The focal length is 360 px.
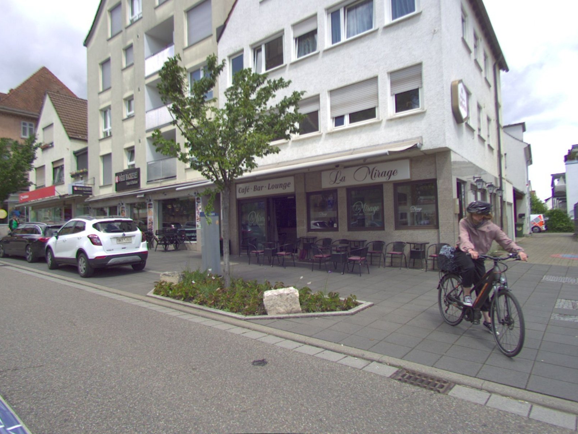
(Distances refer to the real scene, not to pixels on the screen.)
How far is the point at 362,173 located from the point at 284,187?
311 cm

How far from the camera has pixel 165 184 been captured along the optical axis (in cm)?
1708

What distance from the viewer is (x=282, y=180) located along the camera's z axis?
13.3 meters

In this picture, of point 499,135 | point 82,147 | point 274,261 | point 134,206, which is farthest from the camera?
point 82,147

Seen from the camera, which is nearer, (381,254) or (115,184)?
(381,254)

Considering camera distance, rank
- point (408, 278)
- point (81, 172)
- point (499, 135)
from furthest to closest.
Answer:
point (81, 172) > point (499, 135) > point (408, 278)

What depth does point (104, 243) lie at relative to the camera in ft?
30.9

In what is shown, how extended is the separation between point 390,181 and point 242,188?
19.8ft

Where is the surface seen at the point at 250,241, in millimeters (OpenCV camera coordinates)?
(-1502, 897, 13815)

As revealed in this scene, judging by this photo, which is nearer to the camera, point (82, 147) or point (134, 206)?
point (134, 206)

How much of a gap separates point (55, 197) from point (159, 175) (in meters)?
9.80

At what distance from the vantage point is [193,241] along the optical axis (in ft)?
53.7

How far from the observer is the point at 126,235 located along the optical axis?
9.89 m

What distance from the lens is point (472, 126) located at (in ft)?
39.5

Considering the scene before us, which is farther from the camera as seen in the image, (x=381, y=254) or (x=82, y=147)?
(x=82, y=147)

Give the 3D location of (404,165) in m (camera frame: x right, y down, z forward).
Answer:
(3.34, -1.44, 10.64)

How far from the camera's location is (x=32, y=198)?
25435mm

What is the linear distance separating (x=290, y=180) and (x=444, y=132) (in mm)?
5410

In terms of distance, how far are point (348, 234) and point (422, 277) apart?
3.39 m

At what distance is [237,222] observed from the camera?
48.5ft

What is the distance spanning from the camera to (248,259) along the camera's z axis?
1243 cm

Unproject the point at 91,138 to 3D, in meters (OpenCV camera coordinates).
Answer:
(-12.25, -4.72, 21.73)

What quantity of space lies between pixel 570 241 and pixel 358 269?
1897cm
